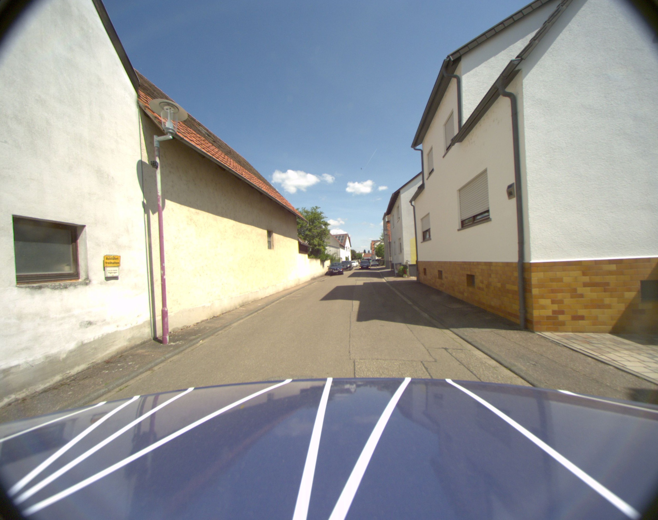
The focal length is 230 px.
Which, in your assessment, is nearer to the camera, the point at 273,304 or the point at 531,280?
the point at 531,280

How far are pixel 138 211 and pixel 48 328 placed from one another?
2.63 meters

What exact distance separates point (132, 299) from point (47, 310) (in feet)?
4.53

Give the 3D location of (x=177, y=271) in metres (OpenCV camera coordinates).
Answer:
(-3.88, 0.22, 5.88)

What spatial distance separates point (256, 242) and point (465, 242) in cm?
804

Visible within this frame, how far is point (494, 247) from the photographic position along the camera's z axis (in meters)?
5.51

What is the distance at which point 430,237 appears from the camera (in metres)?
11.4

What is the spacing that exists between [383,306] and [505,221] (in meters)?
4.37

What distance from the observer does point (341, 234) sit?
68.2 metres

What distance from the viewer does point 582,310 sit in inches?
161

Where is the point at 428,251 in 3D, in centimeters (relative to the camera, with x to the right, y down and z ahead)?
(494, -54, 1161)

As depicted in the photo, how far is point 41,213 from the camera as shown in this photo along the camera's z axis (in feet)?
10.7

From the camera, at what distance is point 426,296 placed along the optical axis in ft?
30.9

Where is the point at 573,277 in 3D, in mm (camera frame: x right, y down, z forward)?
(4336, 261, 4118)

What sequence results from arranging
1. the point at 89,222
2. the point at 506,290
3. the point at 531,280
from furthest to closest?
the point at 506,290 > the point at 531,280 > the point at 89,222

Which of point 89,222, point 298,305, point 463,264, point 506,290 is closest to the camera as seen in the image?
point 89,222

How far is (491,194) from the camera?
554cm

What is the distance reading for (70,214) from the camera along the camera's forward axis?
11.9ft

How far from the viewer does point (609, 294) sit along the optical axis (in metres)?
4.05

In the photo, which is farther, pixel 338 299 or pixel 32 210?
pixel 338 299

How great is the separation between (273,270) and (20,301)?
9.00m

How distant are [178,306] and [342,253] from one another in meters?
40.0

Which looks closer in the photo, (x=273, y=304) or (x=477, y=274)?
(x=477, y=274)
